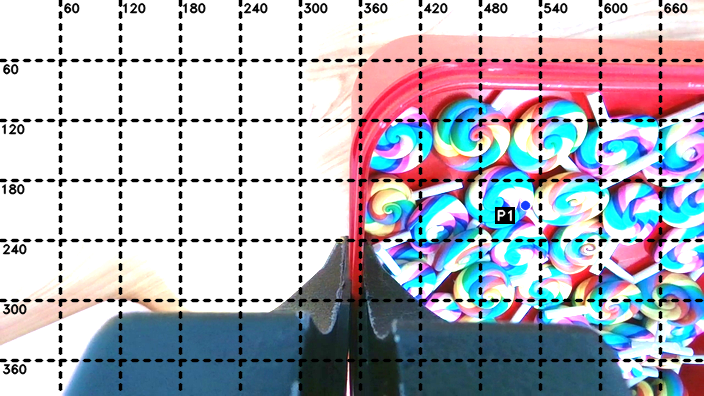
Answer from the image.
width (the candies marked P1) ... 1.1 inches
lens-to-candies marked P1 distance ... 5.8 inches
